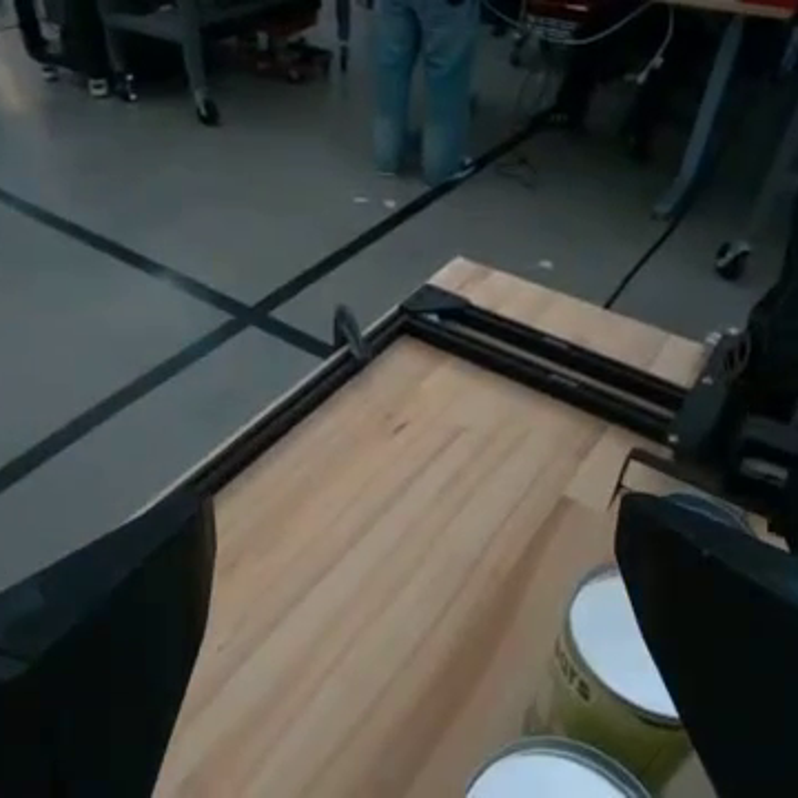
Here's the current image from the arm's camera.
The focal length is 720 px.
Give the horizontal offset in the image from the fingertips to the can @ (x=544, y=765). Answer in cm. Round it. Positive means right. Answer: 5
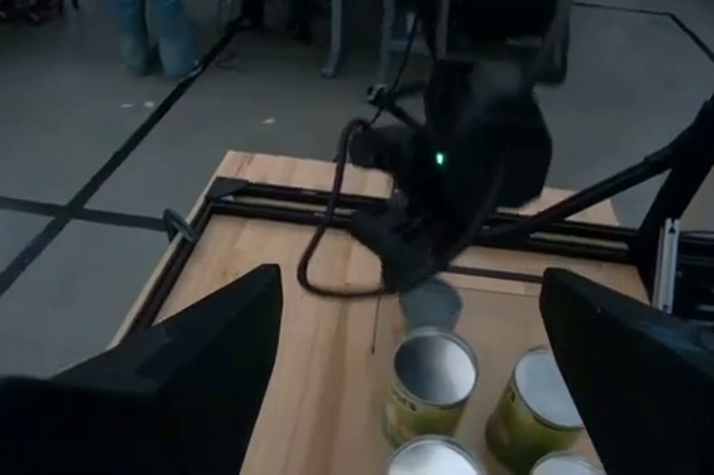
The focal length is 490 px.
Give the horizontal offset in the image from the fingertips to the can @ (x=432, y=361). Answer in cm. Round it. Use signs: + is right. Answer: 3
